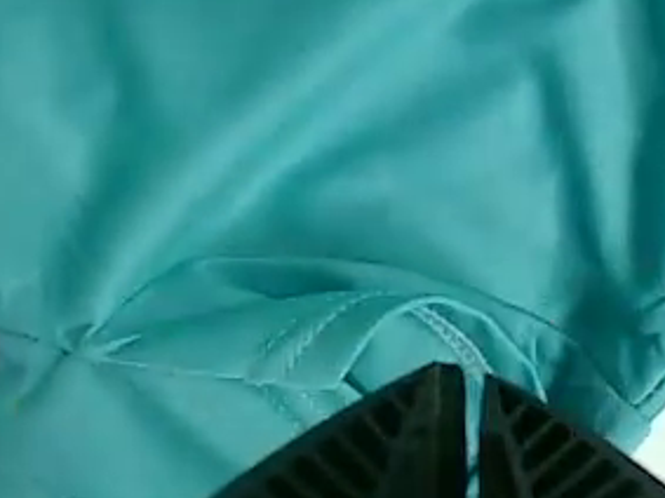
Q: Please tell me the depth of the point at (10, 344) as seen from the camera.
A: About 25.0 centimetres.
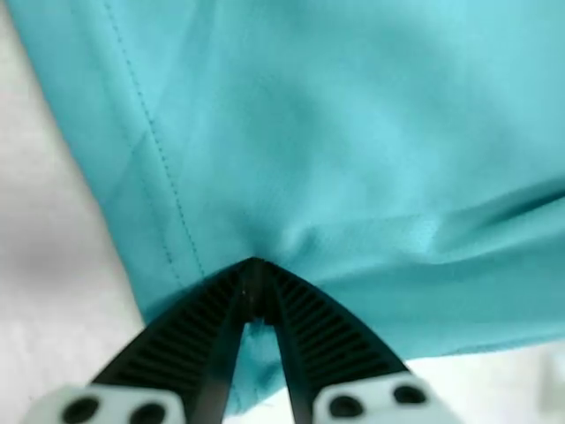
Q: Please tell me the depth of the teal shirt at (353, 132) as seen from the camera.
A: About 11.3 centimetres.
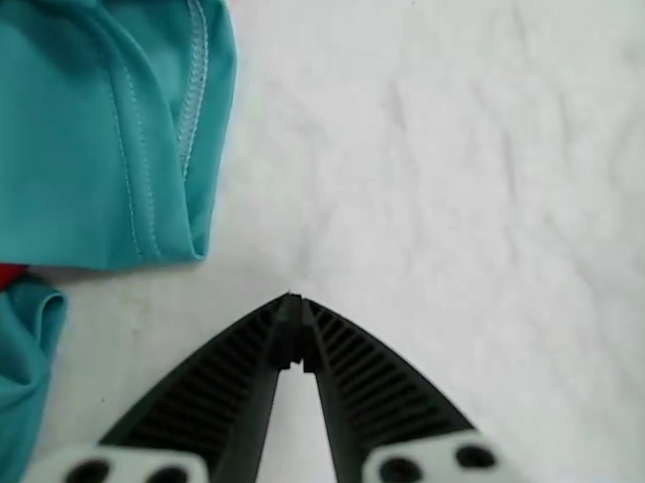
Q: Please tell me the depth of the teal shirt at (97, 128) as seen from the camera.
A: About 14.2 centimetres.
